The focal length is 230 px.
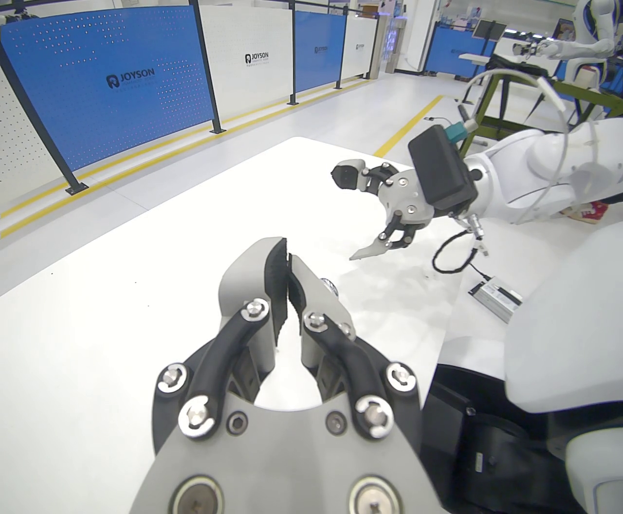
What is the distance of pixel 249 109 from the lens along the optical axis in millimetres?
2809

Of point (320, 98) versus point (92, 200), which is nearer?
point (92, 200)

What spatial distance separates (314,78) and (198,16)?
2.115 m

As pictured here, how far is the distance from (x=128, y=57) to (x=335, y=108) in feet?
7.952

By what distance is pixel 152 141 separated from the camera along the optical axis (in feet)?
7.209

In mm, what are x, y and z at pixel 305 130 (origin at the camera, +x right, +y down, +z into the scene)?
(121, -1444, 2567)

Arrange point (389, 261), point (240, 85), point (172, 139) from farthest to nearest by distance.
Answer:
point (240, 85) > point (172, 139) > point (389, 261)

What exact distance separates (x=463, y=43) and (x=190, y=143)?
6.001 metres

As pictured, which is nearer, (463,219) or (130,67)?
(463,219)

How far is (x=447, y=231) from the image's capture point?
474mm

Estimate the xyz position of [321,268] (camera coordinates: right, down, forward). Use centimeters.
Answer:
(4.6, 1.5, 39.7)

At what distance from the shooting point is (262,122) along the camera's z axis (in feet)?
8.762

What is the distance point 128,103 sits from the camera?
173.2 cm

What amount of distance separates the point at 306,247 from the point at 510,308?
1150 millimetres

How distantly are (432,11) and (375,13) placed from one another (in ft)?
4.728

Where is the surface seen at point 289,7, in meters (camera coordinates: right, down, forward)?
(-0.061, -2.988, 2.558)

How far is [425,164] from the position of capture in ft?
0.663

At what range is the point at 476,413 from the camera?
0.575 meters

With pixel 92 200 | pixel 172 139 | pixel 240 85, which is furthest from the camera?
pixel 240 85

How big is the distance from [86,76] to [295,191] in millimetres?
2006

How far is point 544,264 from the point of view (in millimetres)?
1343

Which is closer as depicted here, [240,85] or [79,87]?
[79,87]

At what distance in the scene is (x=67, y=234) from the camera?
4.394 ft
